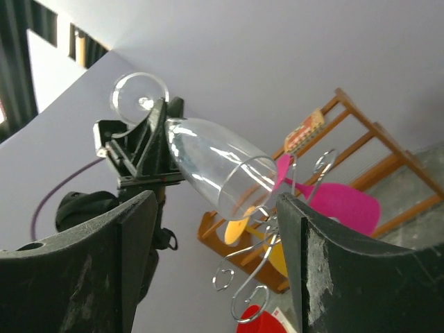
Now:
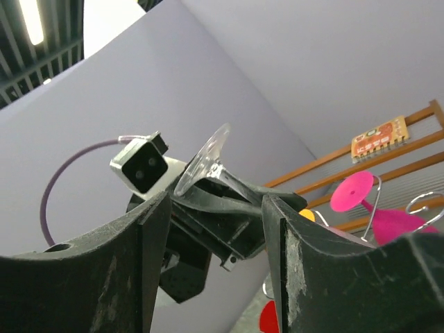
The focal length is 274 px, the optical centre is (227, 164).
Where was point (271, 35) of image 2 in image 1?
[202, 67]
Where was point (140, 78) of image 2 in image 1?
[88, 126]
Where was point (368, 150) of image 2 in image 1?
[296, 143]
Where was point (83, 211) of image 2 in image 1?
hidden
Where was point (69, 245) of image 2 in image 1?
on the gripper
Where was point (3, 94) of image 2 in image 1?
out of view
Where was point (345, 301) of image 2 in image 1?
on the gripper
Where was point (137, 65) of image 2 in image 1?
[84, 116]
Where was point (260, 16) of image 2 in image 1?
[188, 53]
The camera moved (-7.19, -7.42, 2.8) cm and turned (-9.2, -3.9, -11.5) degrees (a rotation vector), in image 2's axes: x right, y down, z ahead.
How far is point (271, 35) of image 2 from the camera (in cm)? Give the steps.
Match in image 1: (202, 67)
Lens distortion: small
Corrected for the turn = (202, 67) rotated by (9.2, 3.9, 11.5) degrees = (245, 13)
Disparity in x = 245 − 271 = -26 px
Pixels from centre = 245 − 227 = 18 px
Depth = (focal length × move right − pixels from centre × move ahead) / disparity = (274 × (-7.19) − 18 × 2.8) / (-26) = (-1970.06 − 50.4) / (-26) = -2020.46 / (-26) = 77.7 cm
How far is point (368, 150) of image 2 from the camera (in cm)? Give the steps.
Match in image 1: (296, 143)
Lens distortion: small
Corrected for the turn = (296, 143) rotated by (9.2, 3.9, 11.5) degrees = (325, 114)
Disparity in x = 325 − 368 = -43 px
Pixels from centre = 325 − 227 = 98 px
Depth = (focal length × move right − pixels from centre × move ahead) / disparity = (274 × (-7.19) − 98 × 2.8) / (-43) = (-1970.06 − 274.4) / (-43) = -2244.46 / (-43) = 52.2 cm
